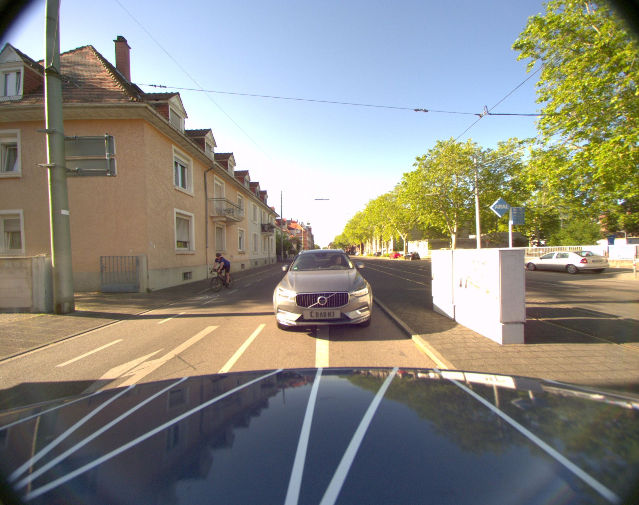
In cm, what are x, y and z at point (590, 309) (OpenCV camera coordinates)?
(661, 132, 550)

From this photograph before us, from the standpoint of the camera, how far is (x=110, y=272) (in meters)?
9.27

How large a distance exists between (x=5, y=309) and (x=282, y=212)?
34.1m

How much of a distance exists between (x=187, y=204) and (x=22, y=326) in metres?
8.19

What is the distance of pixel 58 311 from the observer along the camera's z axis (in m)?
5.79

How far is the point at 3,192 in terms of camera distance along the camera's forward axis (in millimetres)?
9213

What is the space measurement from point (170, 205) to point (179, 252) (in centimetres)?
245

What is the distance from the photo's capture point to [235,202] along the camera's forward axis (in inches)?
737

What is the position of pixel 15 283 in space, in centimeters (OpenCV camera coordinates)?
(-790, 74, 580)

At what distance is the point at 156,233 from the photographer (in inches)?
389

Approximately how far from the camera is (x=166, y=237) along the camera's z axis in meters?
10.5

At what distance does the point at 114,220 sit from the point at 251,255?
13.9 meters

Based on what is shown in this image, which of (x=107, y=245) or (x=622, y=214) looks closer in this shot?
(x=107, y=245)

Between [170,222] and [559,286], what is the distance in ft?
55.4

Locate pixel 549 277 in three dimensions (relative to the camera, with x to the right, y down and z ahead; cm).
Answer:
(1317, 126, 1290)

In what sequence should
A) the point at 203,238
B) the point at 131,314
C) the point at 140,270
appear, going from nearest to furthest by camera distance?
the point at 131,314, the point at 140,270, the point at 203,238

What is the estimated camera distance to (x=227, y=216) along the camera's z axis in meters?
14.8

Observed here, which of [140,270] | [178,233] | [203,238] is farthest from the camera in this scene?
[203,238]

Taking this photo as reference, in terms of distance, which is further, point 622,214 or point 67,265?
point 622,214

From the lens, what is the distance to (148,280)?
30.4ft

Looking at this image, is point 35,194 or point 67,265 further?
point 35,194

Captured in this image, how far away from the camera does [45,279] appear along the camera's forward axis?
19.2 feet

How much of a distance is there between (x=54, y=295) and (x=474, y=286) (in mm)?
9612
